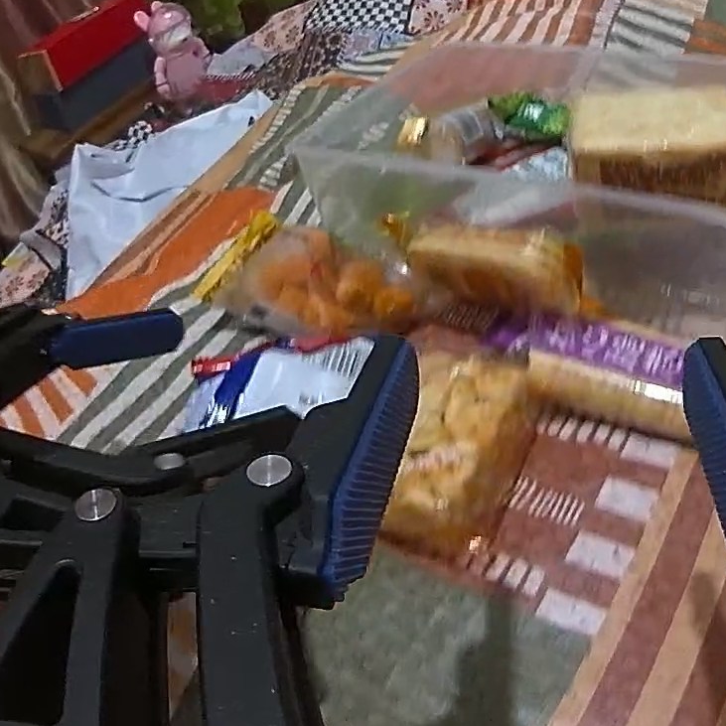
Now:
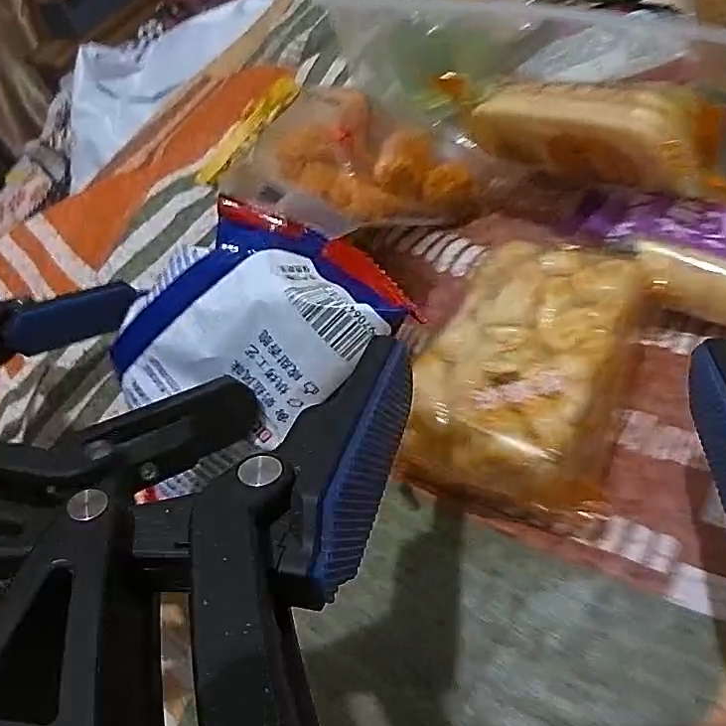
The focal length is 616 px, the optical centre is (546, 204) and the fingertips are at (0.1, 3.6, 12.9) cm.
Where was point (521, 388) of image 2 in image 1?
[429, 460]
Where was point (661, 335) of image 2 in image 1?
[550, 423]
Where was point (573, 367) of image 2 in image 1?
[467, 448]
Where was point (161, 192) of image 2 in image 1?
[161, 299]
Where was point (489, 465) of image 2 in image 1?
[403, 512]
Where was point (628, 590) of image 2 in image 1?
[508, 608]
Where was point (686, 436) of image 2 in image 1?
[558, 498]
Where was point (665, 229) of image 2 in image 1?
[552, 342]
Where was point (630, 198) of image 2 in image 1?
[528, 315]
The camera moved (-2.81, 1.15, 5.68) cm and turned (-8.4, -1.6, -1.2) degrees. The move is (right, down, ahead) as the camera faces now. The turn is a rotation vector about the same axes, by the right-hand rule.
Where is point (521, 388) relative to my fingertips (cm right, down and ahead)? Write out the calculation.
In image 1: (429, 460)
Lens distortion: too large to triangulate
Estimated depth ≈ 13.6 cm
Right of the camera = (x − centre x) × depth ÷ focal length = (521 − 546) × 13.6 ÷ 616 = -0.6 cm
Down from the camera = (y − centre y) × depth ÷ focal length = (388 − 204) × 13.6 ÷ 616 = 4.1 cm
Offset = (right, down, depth) − fingertips = (-0.6, 4.1, 13.6) − (0.1, 3.6, 12.9) = (-0.7, 0.5, 0.7) cm
Is that point where the fingertips would close? maybe
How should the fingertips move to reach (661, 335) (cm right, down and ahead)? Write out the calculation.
In image 1: (550, 423)
Lens distortion: small
Corrected for the turn = (550, 423) rotated by (8.4, 1.6, 1.2) degrees = (563, 326)
Shift in x = 563 − 661 = -98 px
Pixels from centre = 563 − 546 = 17 px
Depth = (focal length × move right − pixels from centre × move ahead) ÷ shift = (616 × (-2.81) − 17 × 5.68) ÷ (-98) = (-1730.96 − 96.56) ÷ (-98) = -1827.52 ÷ (-98) = 18.6 cm
Right of the camera ≈ 3.6 cm
Down from the camera ≈ 4.1 cm
Offset = (right, down, depth) − fingertips = (3.6, 4.1, 18.6) − (0.1, 3.6, 12.9) = (3.5, 0.5, 5.7) cm
Is that point where the fingertips would close? no
